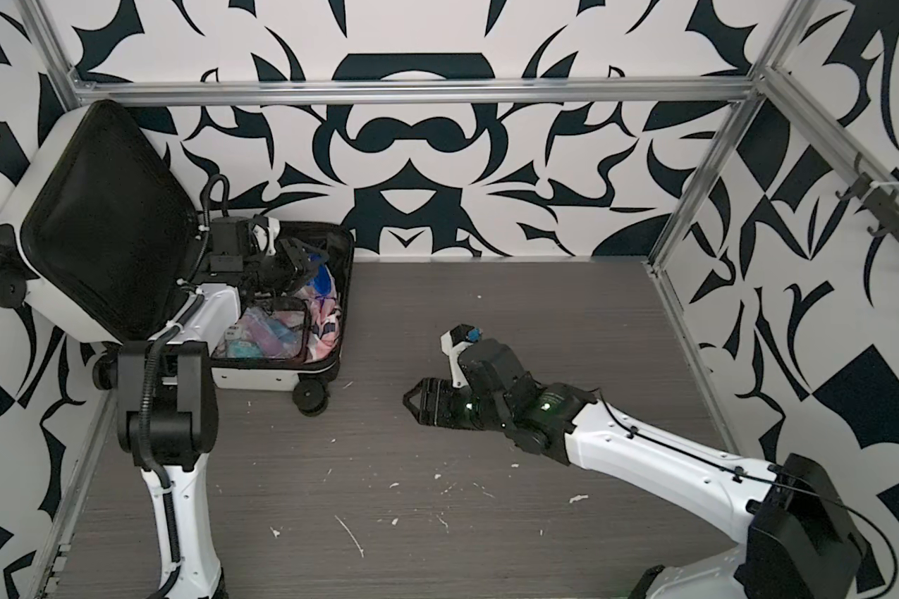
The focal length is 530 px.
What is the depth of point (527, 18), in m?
0.885
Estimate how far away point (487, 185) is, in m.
1.149
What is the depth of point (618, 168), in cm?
111.2
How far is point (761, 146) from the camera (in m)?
1.000
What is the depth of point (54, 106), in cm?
94.4
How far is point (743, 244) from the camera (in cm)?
101.8
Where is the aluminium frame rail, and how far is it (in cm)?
(715, 89), 96.6 cm
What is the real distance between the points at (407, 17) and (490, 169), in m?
0.350
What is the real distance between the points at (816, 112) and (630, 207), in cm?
40.4
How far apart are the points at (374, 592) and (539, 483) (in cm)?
32.3
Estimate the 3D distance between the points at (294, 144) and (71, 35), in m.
0.404
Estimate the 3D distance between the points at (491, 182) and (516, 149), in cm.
8.2
